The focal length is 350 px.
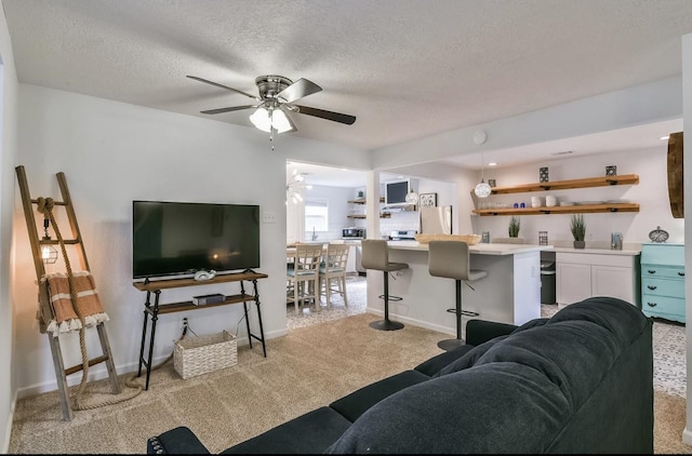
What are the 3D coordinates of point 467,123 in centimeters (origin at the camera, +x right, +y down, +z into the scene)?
(127, -109, 365)

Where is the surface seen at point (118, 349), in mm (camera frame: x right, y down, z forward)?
(-1935, 1034, 2967)

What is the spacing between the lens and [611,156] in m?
5.21

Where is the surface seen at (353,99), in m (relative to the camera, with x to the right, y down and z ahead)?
(0.06, -1.09, 2.96)

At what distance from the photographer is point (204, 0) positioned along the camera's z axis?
166 cm

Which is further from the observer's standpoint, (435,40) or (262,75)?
(262,75)

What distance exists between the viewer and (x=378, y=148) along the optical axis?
189 inches

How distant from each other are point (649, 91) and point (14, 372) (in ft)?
16.7

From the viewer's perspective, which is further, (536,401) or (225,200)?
(225,200)

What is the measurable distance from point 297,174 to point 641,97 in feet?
17.1

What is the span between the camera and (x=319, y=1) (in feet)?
5.46

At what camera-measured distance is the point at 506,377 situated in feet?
2.54

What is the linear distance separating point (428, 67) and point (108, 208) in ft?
9.11

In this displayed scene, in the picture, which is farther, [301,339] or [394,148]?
[394,148]

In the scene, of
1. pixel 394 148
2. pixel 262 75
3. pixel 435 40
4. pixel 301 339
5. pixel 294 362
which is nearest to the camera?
pixel 435 40

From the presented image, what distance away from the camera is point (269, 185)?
3.88 m

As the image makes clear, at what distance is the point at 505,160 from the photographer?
19.2ft

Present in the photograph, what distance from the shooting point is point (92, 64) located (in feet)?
7.54

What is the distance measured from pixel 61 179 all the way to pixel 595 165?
21.7 feet

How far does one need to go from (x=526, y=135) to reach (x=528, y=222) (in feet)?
10.9

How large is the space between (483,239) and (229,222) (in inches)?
194

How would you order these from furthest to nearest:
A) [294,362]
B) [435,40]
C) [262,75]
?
[294,362] → [262,75] → [435,40]

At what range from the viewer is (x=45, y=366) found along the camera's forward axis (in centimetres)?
264
